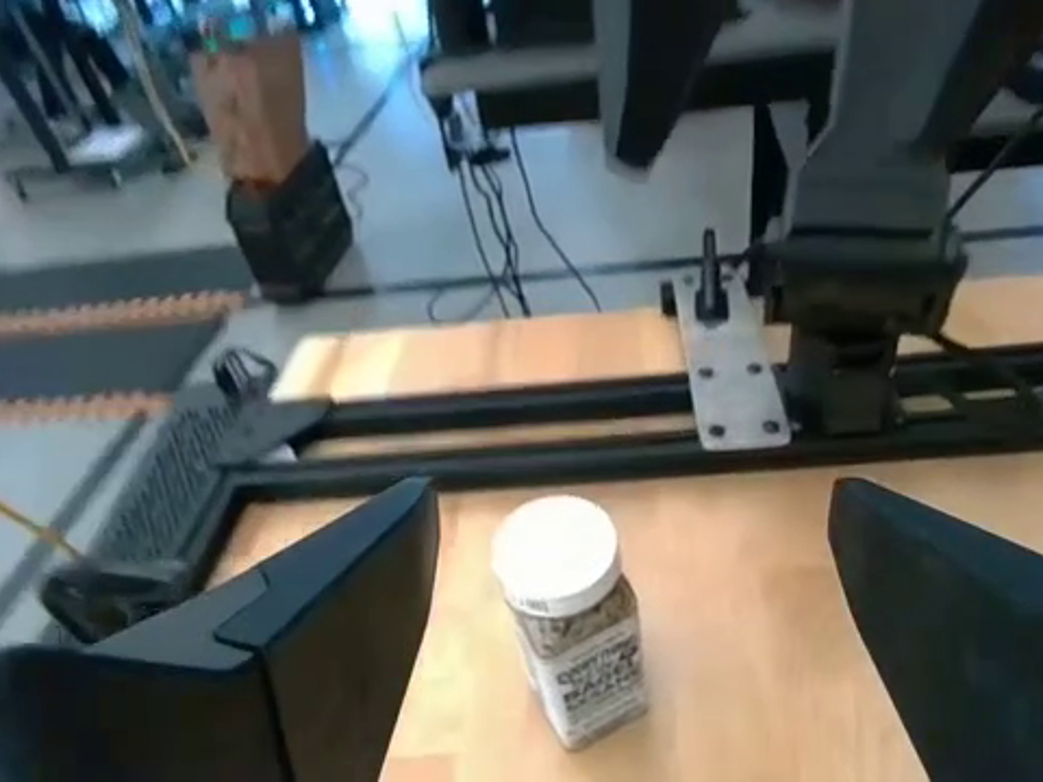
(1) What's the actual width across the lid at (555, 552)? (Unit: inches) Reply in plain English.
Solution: The real width of the lid at (555, 552) is roughly 1.7 inches.
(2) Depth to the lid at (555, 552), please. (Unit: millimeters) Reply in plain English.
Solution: The lid at (555, 552) lies at roughly 244 millimeters from the camera.
